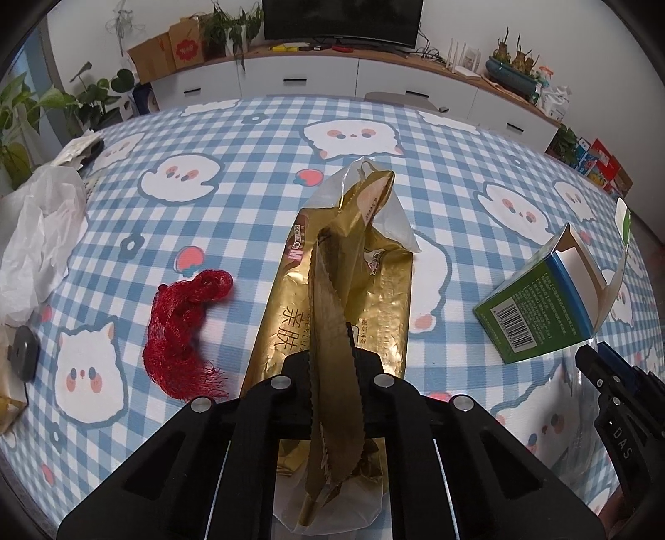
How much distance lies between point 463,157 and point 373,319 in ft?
0.73

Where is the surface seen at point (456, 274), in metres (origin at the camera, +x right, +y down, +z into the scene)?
(0.089, 0.001, 0.165)

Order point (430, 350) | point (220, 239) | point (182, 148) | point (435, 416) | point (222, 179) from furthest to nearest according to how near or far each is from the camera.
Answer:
point (182, 148), point (222, 179), point (220, 239), point (430, 350), point (435, 416)

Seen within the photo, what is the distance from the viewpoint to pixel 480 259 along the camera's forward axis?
0.17 metres

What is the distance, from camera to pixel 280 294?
121 millimetres

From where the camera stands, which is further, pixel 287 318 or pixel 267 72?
pixel 267 72

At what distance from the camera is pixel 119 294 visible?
0.480ft

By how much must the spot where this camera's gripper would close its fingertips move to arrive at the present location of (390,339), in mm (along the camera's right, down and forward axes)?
(33, 1, 3)

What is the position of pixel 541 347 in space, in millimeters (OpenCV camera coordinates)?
(116, 41, 100)

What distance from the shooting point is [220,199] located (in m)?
0.19

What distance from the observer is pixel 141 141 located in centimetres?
25.0

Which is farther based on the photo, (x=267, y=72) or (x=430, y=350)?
(x=267, y=72)

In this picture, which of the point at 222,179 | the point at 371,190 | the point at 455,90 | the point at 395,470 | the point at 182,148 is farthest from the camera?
the point at 455,90

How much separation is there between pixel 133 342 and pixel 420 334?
18.8cm

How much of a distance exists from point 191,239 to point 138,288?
5.6 centimetres

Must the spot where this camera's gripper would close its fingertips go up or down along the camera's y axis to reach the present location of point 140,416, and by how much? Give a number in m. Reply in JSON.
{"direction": "down", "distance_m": 0.056}

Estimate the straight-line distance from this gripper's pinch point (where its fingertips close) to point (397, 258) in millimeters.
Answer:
64

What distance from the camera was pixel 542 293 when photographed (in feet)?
0.31

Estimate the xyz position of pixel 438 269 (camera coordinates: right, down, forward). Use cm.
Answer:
(7.5, -0.2, 16.6)

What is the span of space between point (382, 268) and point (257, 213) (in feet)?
0.33

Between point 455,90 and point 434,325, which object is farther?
point 455,90

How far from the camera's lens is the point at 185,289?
0.414ft

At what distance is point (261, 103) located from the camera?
0.923ft

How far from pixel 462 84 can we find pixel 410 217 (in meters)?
1.17

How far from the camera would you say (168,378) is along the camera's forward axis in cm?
10.8

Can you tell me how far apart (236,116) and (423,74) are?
1038 mm

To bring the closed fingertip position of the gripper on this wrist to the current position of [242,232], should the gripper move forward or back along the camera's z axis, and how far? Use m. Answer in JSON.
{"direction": "forward", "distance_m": 0.044}
